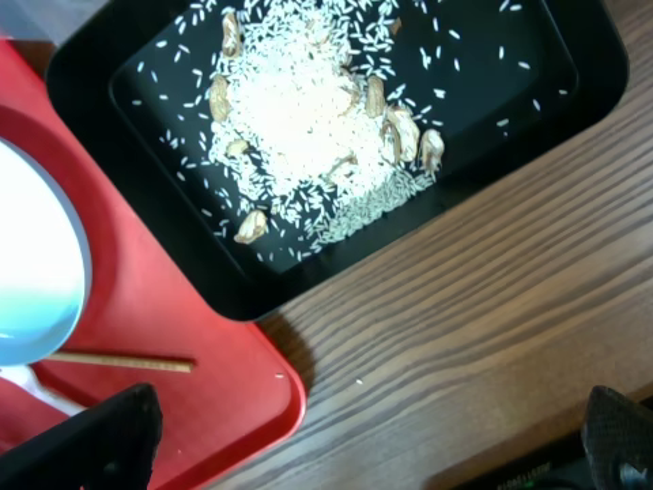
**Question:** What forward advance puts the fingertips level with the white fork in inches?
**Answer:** 8.0 inches.

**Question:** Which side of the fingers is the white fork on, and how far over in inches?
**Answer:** Left: 11.2 inches.

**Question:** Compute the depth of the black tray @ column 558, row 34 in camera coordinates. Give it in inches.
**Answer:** 9.7 inches.

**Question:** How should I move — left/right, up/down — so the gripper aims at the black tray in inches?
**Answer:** Right: 4.1 inches, up: 3.0 inches.

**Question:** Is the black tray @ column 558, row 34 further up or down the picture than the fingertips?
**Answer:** Up.

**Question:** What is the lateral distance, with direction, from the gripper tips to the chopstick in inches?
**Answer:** Left: 7.7 inches.

